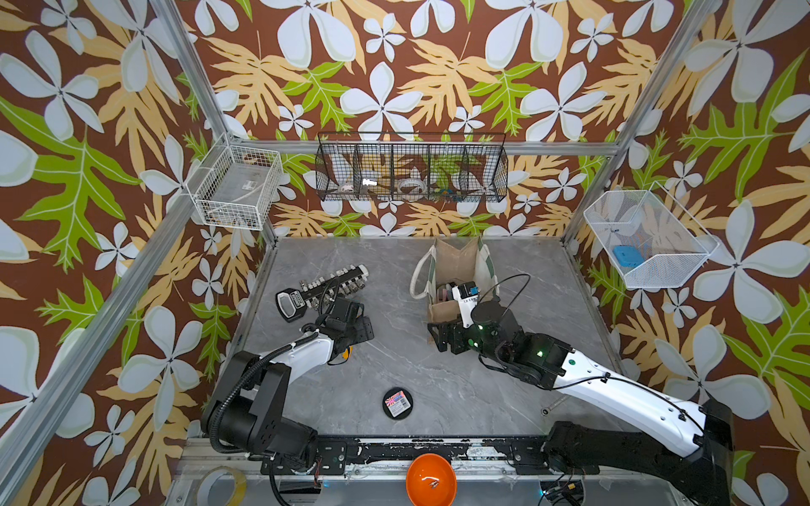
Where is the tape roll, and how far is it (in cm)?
(239, 492), 68.1 cm
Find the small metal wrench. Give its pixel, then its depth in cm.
(545, 411), 82.2 cm
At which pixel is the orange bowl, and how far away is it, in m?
(431, 479), 0.719 m
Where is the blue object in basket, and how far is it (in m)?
(627, 256), 0.823 m
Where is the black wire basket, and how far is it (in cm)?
(369, 166), 99.7 cm
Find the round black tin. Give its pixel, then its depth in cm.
(397, 403), 82.0 cm
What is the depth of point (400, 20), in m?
0.713
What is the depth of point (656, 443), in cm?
44.5
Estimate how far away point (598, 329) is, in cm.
99.9
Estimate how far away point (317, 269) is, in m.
1.133
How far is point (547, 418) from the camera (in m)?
0.821
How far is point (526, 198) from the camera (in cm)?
113.0
